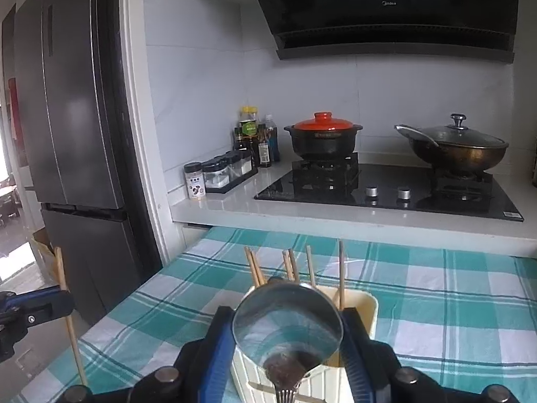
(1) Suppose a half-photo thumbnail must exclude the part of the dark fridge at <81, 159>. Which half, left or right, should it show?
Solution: right
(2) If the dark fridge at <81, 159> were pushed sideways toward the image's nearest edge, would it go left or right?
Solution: left
